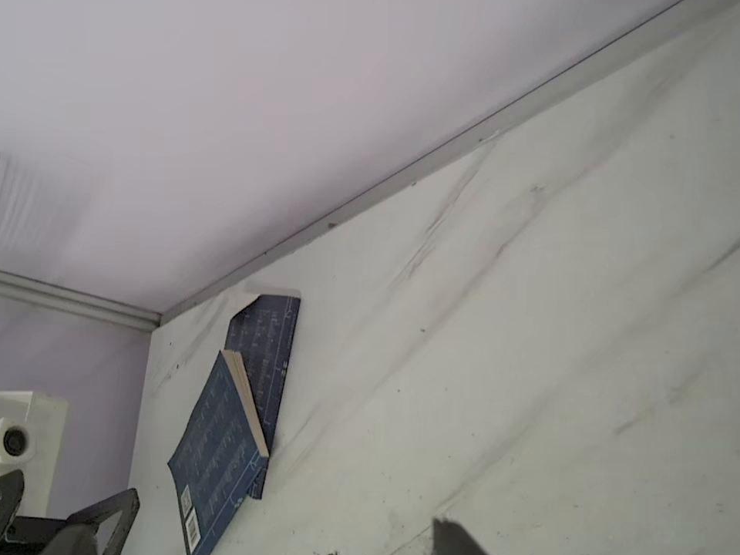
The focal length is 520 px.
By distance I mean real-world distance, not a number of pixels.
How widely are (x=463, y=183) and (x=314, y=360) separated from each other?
196 mm

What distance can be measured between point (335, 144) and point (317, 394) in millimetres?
206

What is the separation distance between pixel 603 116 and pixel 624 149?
2.6 centimetres

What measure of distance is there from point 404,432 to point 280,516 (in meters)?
0.163

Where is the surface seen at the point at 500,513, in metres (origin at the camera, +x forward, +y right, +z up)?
(0.319, 0.067, -0.123)

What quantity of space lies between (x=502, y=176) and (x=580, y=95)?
62 millimetres

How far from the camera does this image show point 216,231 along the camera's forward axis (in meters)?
0.598

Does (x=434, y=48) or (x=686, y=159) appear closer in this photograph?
(x=686, y=159)

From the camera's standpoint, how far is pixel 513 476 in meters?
0.319

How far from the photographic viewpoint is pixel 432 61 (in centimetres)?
37.3

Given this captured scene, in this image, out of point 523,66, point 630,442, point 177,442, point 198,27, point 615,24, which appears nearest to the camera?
point 630,442

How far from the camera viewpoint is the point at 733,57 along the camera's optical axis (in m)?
0.292

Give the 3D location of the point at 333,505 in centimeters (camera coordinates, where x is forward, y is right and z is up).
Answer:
(41.8, -3.3, -16.7)

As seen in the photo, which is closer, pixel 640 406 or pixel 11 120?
pixel 640 406

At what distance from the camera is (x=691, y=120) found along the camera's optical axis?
11.74 inches

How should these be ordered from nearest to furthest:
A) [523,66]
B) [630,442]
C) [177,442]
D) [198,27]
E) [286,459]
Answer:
[630,442] < [198,27] < [523,66] < [286,459] < [177,442]

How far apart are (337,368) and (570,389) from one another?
0.197 m

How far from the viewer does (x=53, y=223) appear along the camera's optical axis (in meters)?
0.578

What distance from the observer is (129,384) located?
0.848 metres

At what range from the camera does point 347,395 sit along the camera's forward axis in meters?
0.437

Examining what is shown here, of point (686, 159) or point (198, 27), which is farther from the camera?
point (198, 27)

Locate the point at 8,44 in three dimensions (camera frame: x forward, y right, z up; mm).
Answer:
(324, -261, 159)

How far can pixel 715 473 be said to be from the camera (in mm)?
258
